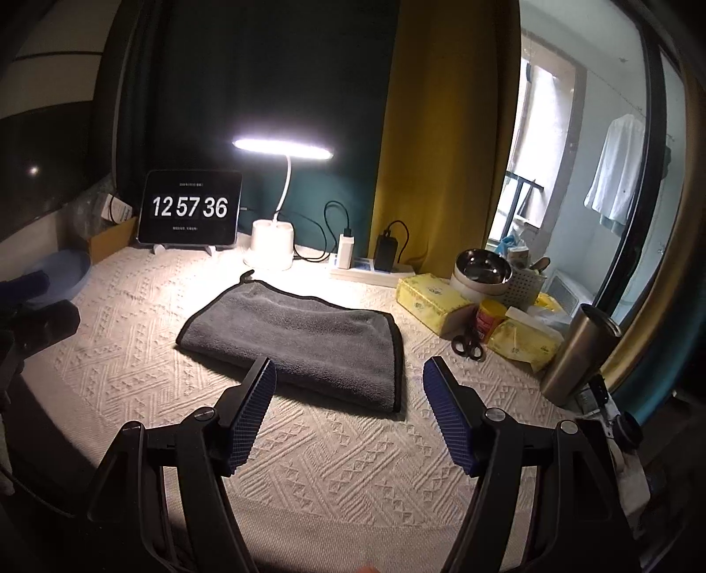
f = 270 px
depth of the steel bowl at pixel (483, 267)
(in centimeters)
50.2

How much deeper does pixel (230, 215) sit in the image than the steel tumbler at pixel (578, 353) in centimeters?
27.5

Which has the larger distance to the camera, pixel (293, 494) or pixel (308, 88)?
pixel (308, 88)

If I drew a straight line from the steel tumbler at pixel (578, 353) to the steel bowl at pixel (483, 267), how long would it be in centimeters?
27.0

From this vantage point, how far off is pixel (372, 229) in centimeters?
60.2

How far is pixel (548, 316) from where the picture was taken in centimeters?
39.8

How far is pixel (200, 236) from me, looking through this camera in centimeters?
53.0

